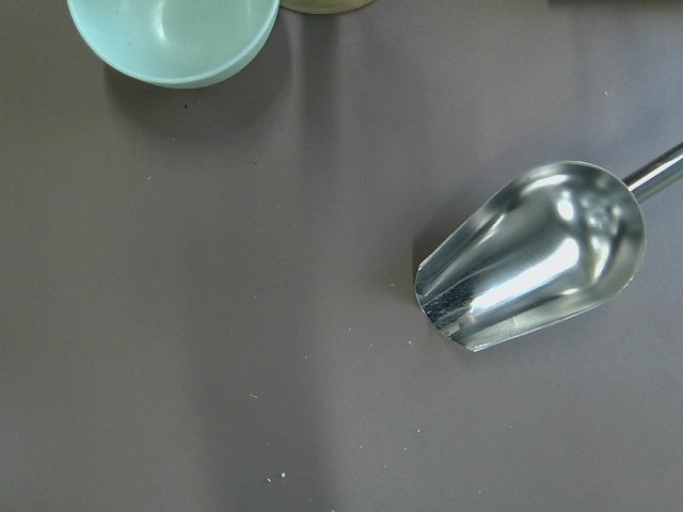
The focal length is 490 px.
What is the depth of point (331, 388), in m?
0.355
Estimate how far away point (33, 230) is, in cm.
36.0
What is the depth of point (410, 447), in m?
0.353
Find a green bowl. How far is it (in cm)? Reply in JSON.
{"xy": [167, 43], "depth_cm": 35.1}
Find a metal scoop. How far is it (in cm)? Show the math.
Position in the image: (553, 245)
Edge pixels: (529, 170), (585, 310)
Apparent size = √((585 − 529)² + (310 − 170)²) = 151 px
Actual size ≈ 10.0 cm
Distance = focal length × actual size / apparent size = 490 × 10.0 / 151 = 32.5 cm
